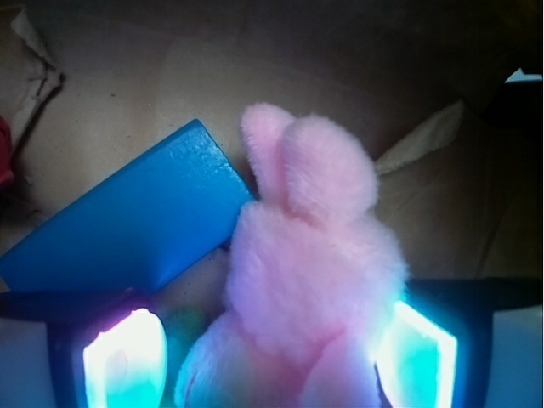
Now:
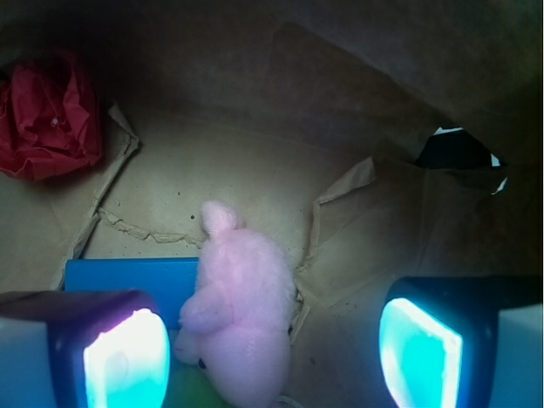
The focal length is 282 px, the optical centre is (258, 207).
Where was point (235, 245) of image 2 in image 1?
moved
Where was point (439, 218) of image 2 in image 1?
[512, 196]
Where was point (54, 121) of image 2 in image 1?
out of view
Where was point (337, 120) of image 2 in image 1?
[381, 48]
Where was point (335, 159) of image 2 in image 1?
[376, 108]
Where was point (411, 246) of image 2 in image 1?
[476, 233]
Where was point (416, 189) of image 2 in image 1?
[480, 154]
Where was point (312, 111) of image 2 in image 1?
[347, 31]
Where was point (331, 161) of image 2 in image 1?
[372, 110]
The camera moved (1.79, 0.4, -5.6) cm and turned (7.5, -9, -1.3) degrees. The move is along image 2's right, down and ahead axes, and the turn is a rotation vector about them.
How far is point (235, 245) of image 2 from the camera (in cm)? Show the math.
Same point in image 1: it moved, so can't triangulate
Depth by eye: about 11.2 cm
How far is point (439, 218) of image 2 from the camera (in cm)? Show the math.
Same point in image 1: (512, 196)
Lens distortion: too large to triangulate
Depth by eye: about 13.6 cm
